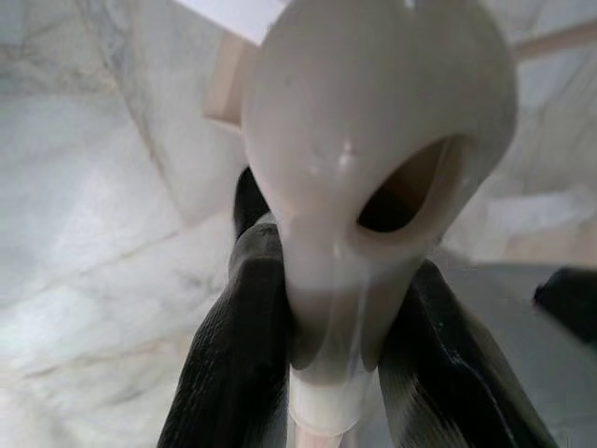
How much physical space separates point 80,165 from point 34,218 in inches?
4.16

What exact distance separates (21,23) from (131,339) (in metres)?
0.476

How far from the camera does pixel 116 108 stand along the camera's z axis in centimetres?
54.1

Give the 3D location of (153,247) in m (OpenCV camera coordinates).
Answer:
(-0.232, 0.039, 0.593)

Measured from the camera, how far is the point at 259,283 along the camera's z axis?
72 mm

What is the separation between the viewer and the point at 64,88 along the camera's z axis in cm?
52.6

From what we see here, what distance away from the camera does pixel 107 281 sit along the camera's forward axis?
59.1 centimetres

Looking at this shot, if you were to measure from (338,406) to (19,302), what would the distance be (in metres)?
0.656

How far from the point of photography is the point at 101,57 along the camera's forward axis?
0.526m

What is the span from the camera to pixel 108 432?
63.6 cm

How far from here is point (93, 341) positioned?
1.982ft

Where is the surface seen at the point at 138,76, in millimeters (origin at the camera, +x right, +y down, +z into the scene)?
(-231, -208, 537)

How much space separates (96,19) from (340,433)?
1.985ft

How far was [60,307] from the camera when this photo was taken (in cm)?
58.5

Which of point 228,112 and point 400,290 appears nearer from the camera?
point 400,290

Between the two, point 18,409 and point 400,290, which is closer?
point 400,290
